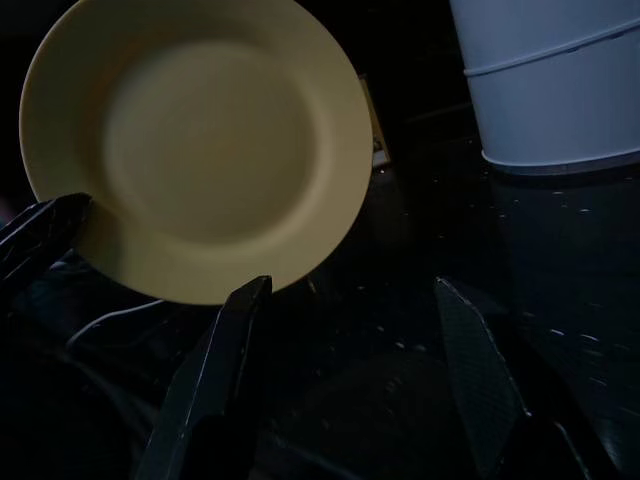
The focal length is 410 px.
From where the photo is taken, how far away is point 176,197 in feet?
0.851

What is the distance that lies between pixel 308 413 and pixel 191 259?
4.68 inches

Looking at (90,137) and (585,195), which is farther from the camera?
(585,195)

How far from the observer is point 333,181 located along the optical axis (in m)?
0.274

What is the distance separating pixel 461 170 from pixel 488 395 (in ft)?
1.376

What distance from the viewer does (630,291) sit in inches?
7.99

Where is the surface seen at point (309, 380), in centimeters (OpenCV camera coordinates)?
(-0.4, 8.3, 22.4)

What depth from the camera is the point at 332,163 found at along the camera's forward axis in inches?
10.77

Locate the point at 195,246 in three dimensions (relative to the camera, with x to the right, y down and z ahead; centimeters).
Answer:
(-7.8, 1.0, 26.3)

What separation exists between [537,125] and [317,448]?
326 millimetres

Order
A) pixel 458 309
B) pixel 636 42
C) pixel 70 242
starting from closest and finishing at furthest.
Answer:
pixel 458 309
pixel 70 242
pixel 636 42

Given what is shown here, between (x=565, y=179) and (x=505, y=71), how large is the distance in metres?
0.108

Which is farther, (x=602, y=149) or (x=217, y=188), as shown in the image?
(x=602, y=149)

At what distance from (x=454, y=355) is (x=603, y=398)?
10.7 cm

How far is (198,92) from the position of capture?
25.9 cm

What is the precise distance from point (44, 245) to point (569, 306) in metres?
0.274

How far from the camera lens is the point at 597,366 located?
16.9 centimetres

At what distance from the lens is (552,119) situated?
34.7 centimetres

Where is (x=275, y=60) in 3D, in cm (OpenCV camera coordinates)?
(-2.7, -11.2, 26.6)

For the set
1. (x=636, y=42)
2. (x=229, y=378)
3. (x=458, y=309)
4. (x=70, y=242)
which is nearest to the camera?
(x=229, y=378)

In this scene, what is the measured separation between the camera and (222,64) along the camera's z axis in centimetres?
26.2

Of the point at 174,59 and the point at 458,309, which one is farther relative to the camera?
the point at 174,59

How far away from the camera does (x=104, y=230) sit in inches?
9.62
